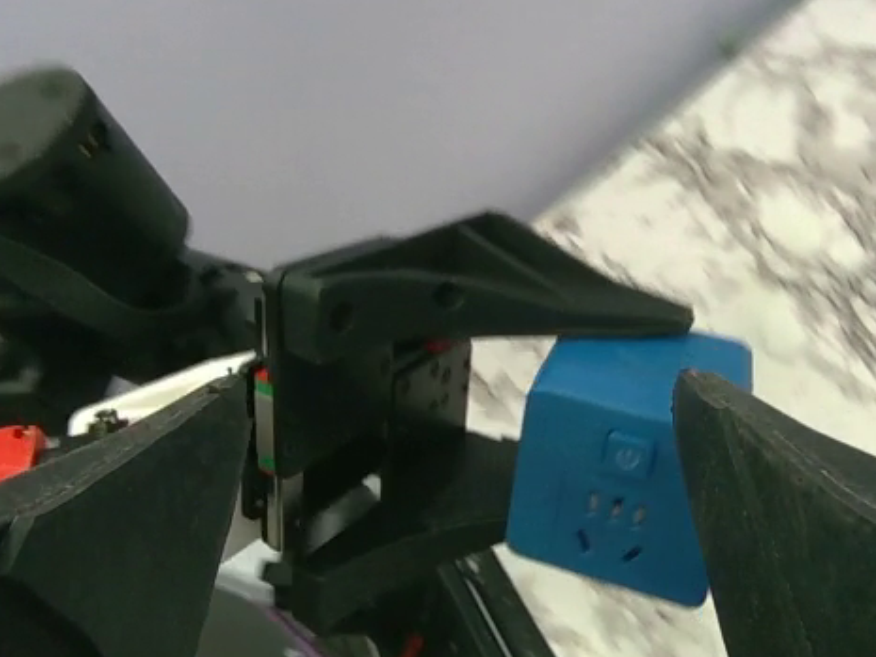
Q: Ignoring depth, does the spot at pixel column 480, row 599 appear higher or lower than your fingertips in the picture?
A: lower
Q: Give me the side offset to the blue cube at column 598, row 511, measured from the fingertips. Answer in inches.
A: right by 1.3
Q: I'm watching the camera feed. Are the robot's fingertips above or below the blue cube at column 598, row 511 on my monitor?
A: above
